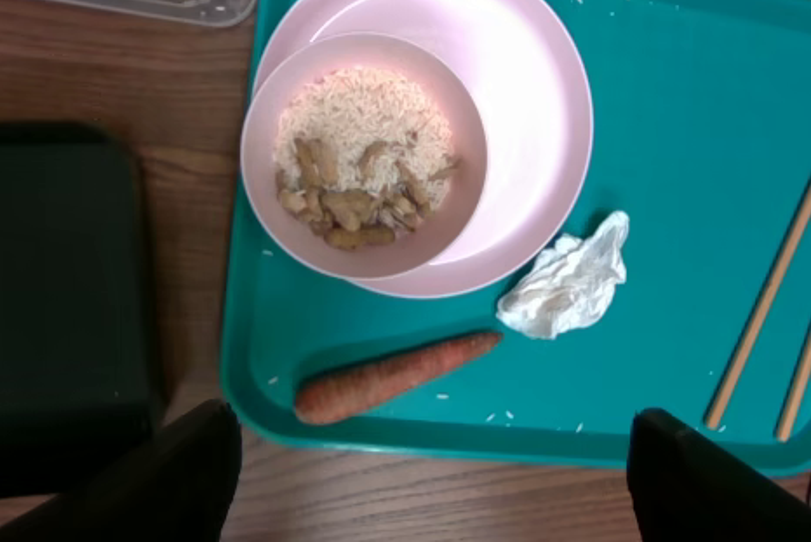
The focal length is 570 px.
Input: Which edge should a side-to-side scan start from, left or right, if the white tissue is meant to come ahead of the carrot?
Output: right
Input: Looking from the camera, should the label 'the carrot is on the left of the white tissue' be rejected?
Output: no
Input: If you crop this photo from the bottom edge upward, is the white tissue the last of the two to be cut away, compared with the carrot?
Output: yes
